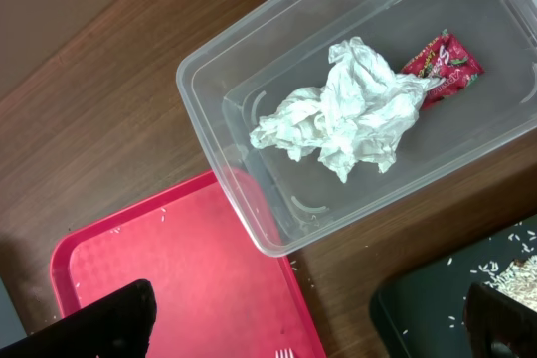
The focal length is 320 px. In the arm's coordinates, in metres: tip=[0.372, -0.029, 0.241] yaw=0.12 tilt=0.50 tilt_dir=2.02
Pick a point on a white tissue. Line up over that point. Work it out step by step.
White tissue: at (348, 117)
Going straight down, the gripper lands at: (351, 221)
Offset right in the picture ≈ -0.001 m
Offset up in the picture ≈ 0.101 m
Picture right, in the arm's axes = (cos(yaw), sin(yaw)) = (cos(0.12), sin(0.12)) = (0.993, 0.120)
Picture up, in the arm's axes = (-sin(yaw), cos(yaw)) = (-0.120, 0.993)
Move = offset right × picture right + offset up × picture up = -0.001 × (0.993, 0.120) + 0.101 × (-0.120, 0.993) = (-0.013, 0.100) m
Goal = tip + move = (0.372, -0.029) + (-0.013, 0.100) = (0.359, 0.071) m
Distance to move = √((-0.013)² + 0.100²) = 0.101 m
Already lined up (within 0.02 m)? 0.101 ≥ 0.02, so no
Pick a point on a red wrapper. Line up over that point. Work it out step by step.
Red wrapper: at (444, 60)
Going straight down, the gripper lands at: (351, 221)
Offset right in the picture ≈ 0.089 m
Offset up in the picture ≈ 0.157 m
Picture right, in the arm's axes = (cos(yaw), sin(yaw)) = (cos(0.12), sin(0.12)) = (0.993, 0.120)
Picture up, in the arm's axes = (-sin(yaw), cos(yaw)) = (-0.120, 0.993)
Move = offset right × picture right + offset up × picture up = 0.089 × (0.993, 0.120) + 0.157 × (-0.120, 0.993) = (0.070, 0.167) m
Goal = tip + move = (0.372, -0.029) + (0.070, 0.167) = (0.442, 0.138) m
Distance to move = √(0.070² + 0.167²) = 0.181 m
Already lined up (within 0.02 m)? 0.181 ≥ 0.02, so no
